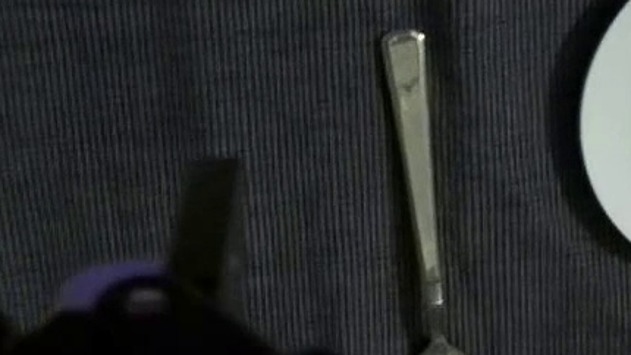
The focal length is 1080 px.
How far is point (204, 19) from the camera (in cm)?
40.1
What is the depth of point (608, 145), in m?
0.412
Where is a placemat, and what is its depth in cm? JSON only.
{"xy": [125, 59], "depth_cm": 40.8}
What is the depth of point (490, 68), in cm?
41.1
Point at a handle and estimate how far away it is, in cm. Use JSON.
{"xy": [405, 59], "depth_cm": 40.9}
